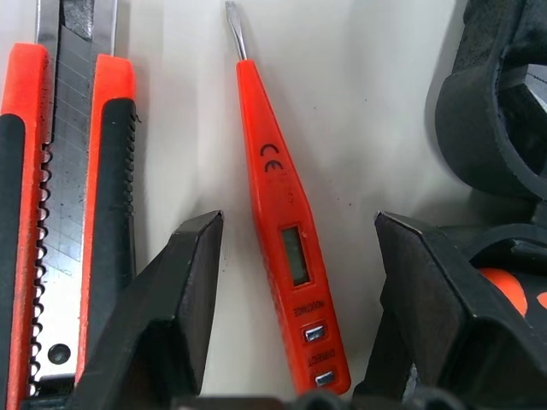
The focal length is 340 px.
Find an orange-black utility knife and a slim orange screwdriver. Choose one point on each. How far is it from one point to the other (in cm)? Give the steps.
Orange-black utility knife: at (50, 213), depth ≈ 8.7 cm
Slim orange screwdriver: at (286, 231), depth ≈ 9.8 cm
Difference in the image plane ≈ 6.2 cm
Depth difference = 9.8 - 8.7 = 1.1 cm
Total distance = √(difference in the image plane² + depth difference²) = √(6.2² + 1.1²) = 6.3 cm
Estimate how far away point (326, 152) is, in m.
0.110
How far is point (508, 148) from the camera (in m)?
0.093
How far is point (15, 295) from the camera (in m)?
0.081
